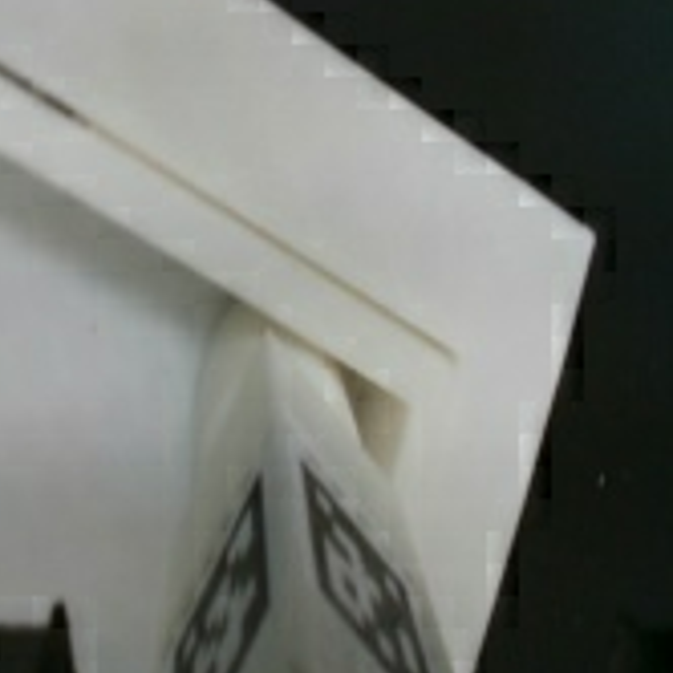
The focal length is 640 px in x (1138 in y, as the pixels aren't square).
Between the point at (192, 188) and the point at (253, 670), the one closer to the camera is the point at (253, 670).
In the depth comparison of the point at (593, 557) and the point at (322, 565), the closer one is the point at (322, 565).
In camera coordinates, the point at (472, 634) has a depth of 131 millimetres.
